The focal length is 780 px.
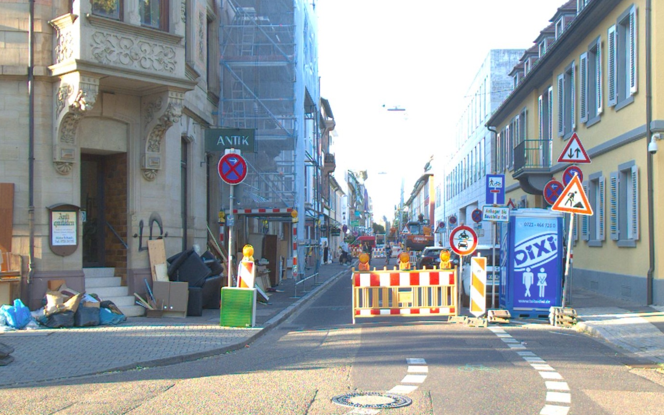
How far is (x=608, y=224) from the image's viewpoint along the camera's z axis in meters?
22.0

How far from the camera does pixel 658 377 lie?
9.28 metres

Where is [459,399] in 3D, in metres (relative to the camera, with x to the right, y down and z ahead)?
(1.25, 1.81, 7.64)

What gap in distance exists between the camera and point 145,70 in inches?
615

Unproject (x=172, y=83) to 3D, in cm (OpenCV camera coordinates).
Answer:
(-319, -237, 1594)

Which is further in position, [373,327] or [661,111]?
[661,111]

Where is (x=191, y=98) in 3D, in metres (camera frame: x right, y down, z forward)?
(-3.43, -2.54, 19.46)

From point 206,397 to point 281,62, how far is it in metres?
15.7

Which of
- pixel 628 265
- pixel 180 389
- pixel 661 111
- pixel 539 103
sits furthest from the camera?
pixel 539 103

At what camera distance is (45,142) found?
15.2 meters

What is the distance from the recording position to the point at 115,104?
53.3 ft

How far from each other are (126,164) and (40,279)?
9.98ft

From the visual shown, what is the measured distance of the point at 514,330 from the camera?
46.2 ft

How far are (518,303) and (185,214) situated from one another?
27.6ft

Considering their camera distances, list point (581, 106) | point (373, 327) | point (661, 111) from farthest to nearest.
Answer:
1. point (581, 106)
2. point (661, 111)
3. point (373, 327)

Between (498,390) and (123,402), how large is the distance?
3.85m

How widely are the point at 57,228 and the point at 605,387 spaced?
10.8 m

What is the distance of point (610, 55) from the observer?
21.8 metres

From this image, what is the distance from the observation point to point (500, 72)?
151 feet

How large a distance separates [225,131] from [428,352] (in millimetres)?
10999

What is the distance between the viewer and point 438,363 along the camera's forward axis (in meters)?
10.1

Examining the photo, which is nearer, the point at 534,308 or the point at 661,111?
the point at 534,308

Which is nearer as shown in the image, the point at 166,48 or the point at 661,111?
the point at 166,48
